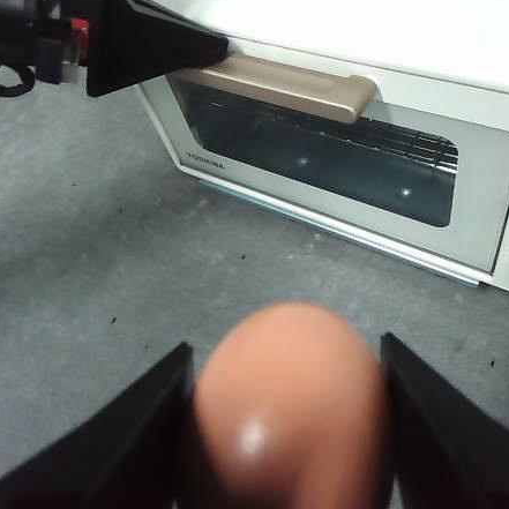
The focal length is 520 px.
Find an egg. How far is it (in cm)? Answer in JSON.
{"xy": [287, 431], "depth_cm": 8.7}
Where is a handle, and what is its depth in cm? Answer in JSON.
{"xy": [336, 98], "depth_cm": 27.3}
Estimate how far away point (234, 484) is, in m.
0.086
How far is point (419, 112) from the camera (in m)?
0.281
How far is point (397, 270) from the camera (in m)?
0.419
